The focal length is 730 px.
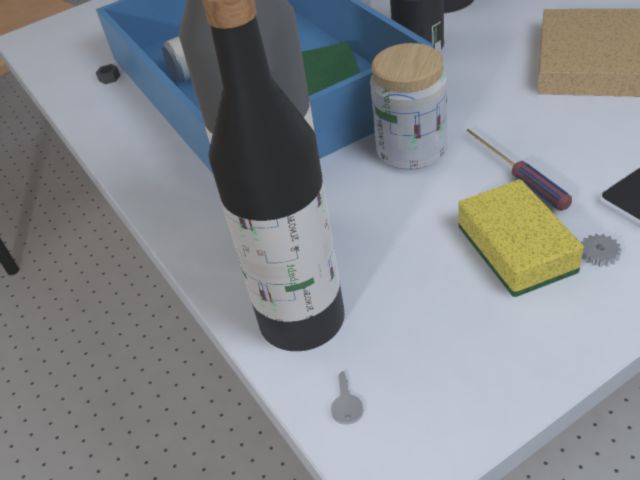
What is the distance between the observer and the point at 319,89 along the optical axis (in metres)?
0.819

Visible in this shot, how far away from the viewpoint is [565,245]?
2.002 ft

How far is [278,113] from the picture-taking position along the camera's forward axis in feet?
1.549

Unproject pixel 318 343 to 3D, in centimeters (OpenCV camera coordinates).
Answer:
(-0.1, 8.6, 60.8)

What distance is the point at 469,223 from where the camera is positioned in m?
0.658

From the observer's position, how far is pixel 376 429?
0.548 meters

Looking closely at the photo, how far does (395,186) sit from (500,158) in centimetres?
11.4

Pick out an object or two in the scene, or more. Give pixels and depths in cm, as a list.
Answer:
- screwdriver [534, 180]: 69.8 cm
- jar [409, 105]: 69.7 cm

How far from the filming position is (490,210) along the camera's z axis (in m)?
0.652

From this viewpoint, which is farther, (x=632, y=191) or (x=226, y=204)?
(x=632, y=191)

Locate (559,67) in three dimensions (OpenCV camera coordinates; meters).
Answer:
(0.264, -0.190, 0.804)

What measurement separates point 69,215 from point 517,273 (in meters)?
1.442

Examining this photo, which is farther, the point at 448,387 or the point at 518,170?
the point at 518,170

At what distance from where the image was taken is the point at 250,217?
0.507 meters

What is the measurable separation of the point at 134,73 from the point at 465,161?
442 mm

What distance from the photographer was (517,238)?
24.53 inches

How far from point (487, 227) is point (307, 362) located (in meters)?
0.195

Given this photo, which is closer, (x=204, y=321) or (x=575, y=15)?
(x=204, y=321)
